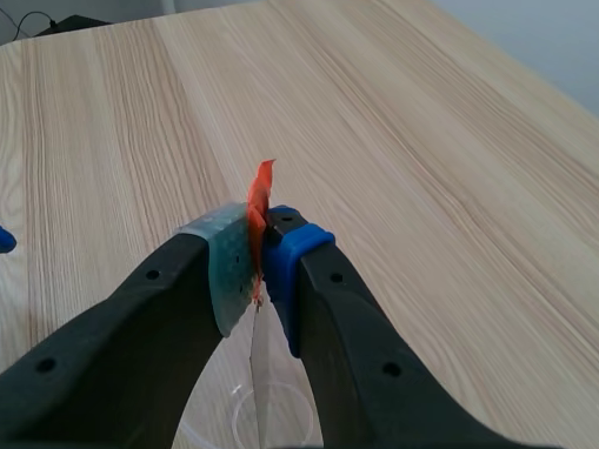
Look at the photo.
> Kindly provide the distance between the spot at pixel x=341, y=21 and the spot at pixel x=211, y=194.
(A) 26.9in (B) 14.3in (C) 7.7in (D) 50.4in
(B)
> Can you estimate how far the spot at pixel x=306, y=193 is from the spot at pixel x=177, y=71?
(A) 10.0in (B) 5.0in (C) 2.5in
(A)
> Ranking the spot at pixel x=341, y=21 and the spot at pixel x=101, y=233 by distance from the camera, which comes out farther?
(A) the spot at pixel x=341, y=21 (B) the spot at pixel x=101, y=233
(A)
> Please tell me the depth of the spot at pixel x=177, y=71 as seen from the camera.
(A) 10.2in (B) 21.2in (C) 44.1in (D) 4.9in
(B)
